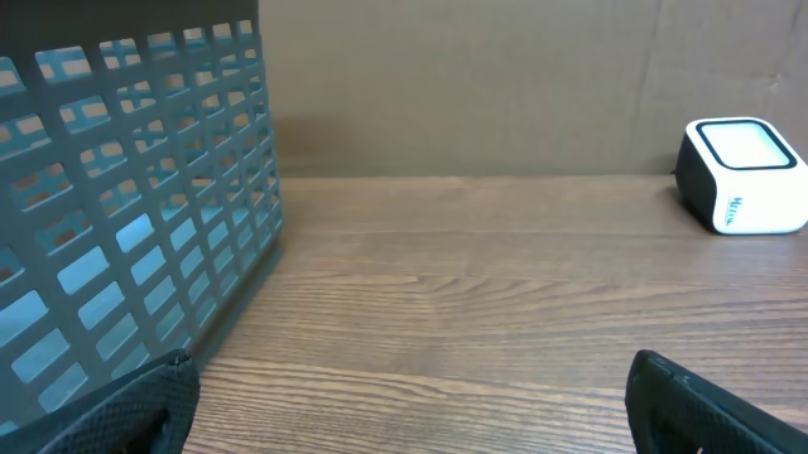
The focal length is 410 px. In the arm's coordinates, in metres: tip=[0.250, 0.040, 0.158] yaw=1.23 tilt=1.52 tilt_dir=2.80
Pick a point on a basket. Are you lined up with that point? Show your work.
Basket: pixel (142, 196)
Where the gripper would land, going straight down: below the picture
Error right in the picture ≈ -0.154 m
Error up in the picture ≈ 0.150 m
Picture right, in the arm's axes = (cos(yaw), sin(yaw)) = (cos(1.23), sin(1.23)) = (0.334, 0.942)
Picture up, in the arm's axes = (-sin(yaw), cos(yaw)) = (-0.942, 0.334)
Move = error right × picture right + error up × picture up = -0.154 × (0.334, 0.942) + 0.150 × (-0.942, 0.334) = (-0.193, -0.095) m
Target = tip + move = (0.250, 0.040) + (-0.193, -0.095) = (0.057, -0.055) m
Distance to move = √((-0.193)² + (-0.095)²) = 0.215 m
Lined up (within 0.02 m)? 0.215 ≥ 0.02, so no
